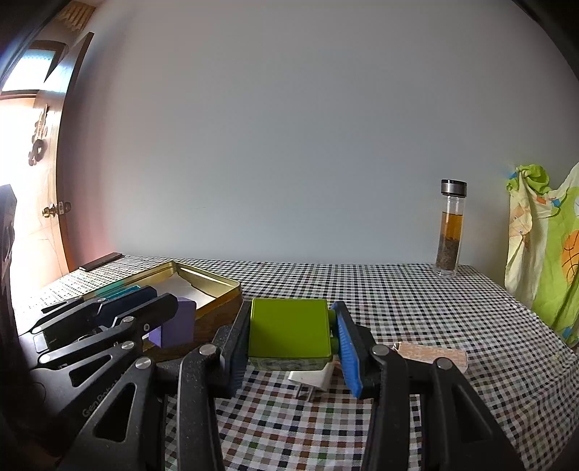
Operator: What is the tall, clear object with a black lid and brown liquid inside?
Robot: a bottle
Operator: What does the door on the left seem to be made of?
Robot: wood
Operator: Now determine: the green block near x=290, y=332 or the white charger near x=313, y=377, which is farther from the camera? Tell me briefly.
Robot: Farther: the white charger
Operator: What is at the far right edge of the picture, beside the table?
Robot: It is a brightly patterned cloth in green, cream and orange.
Operator: Need the farther of the spot near x=431, y=353 and the tea bottle near x=451, y=228 from the camera. Answer in a sentence.
Robot: That would be the tea bottle.
